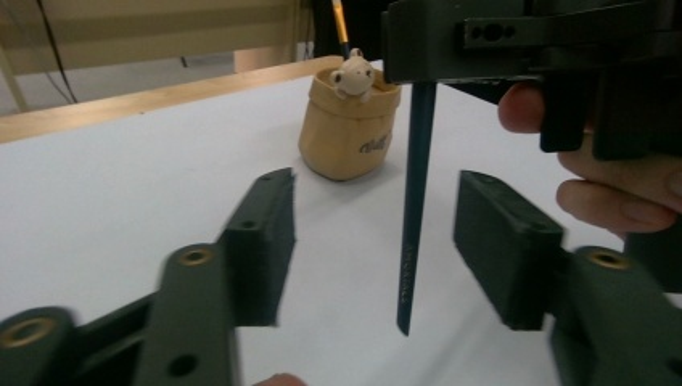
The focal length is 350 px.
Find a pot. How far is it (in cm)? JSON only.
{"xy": [349, 131], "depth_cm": 27.2}
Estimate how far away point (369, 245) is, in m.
0.244
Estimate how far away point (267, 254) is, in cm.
7.5
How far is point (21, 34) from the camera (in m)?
1.105
